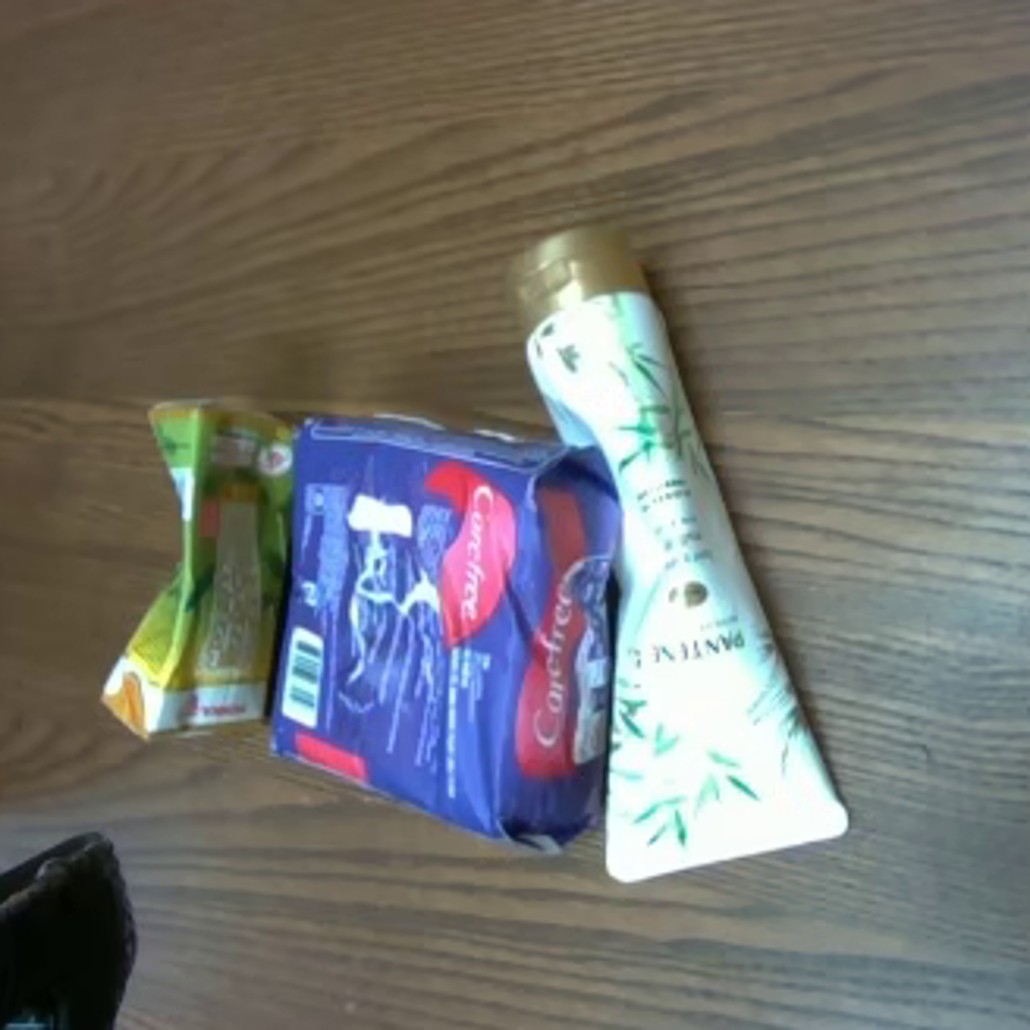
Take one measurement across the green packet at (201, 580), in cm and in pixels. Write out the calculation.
Actual span ≈ 13.0 cm
Edges: (180, 728), (227, 405)
Apparent span = √((227 − 180)² + (728 − 405)²) = 326 px
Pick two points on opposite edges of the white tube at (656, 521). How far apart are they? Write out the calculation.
Actual span ≈ 21.0 cm
Edges: (592, 229), (730, 858)
Apparent span = √((730 − 592)² + (858 − 229)²) = 644 px
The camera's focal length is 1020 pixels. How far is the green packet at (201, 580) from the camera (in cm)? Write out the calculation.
Distance from the camera = focal length × actual span / apparent span = 1020 × 13.0 / 326 = 40.7 cm
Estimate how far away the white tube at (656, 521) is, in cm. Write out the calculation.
Distance from the camera = focal length × actual span / apparent span = 1020 × 21.0 / 644 = 33.3 cm
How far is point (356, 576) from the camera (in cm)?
34.6
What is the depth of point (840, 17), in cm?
35.3
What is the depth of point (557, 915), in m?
0.371
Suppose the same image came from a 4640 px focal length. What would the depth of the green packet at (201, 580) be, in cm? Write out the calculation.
Distance from the camera = focal length × actual span / apparent span = 4640 × 13.0 / 326 = 185.0 cm
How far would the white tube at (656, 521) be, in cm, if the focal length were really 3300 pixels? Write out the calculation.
Distance from the camera = focal length × actual span / apparent span = 3300 × 21.0 / 644 = 107.6 cm
